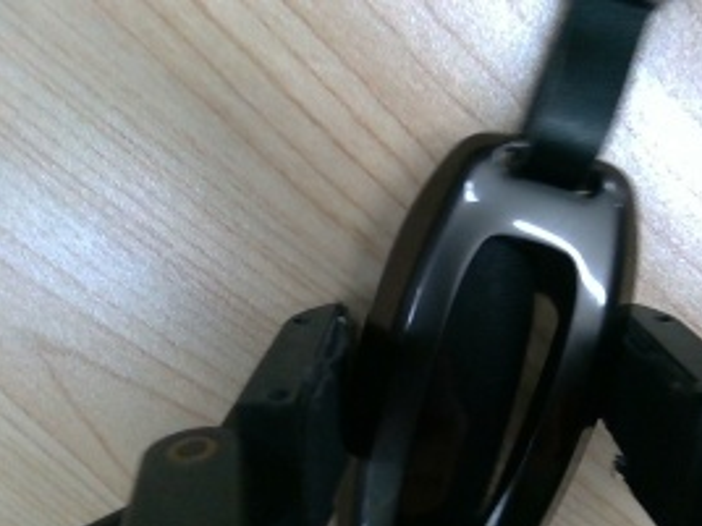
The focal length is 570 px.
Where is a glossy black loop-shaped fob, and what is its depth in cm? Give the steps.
Position in the image: (483, 365)
Edges: (359, 343), (592, 421)
Apparent size = √((592 - 359)² + (421 - 343)²) = 246 px
Actual size ≈ 3.7 cm
Distance = focal length × actual size / apparent size = 570 × 3.7 / 246 = 8.6 cm
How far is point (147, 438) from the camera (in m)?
0.112
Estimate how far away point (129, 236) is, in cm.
10.2
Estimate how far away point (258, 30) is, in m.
0.094
